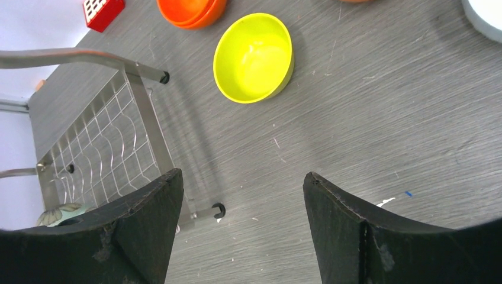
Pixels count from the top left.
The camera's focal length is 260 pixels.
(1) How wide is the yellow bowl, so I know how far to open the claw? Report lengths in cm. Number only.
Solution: 10.7
